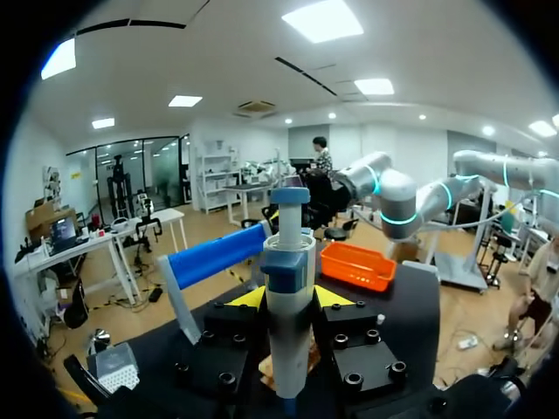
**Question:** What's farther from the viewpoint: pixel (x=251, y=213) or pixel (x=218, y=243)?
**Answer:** pixel (x=251, y=213)

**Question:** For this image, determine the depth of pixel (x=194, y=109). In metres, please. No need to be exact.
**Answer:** 3.3

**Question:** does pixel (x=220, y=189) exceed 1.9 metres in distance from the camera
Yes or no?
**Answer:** Yes

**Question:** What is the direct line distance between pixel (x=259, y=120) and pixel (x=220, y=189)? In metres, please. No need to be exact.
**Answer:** 2.2

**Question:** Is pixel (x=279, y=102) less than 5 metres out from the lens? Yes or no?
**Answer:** Yes

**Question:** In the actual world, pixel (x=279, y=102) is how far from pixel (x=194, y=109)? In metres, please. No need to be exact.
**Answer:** 2.0

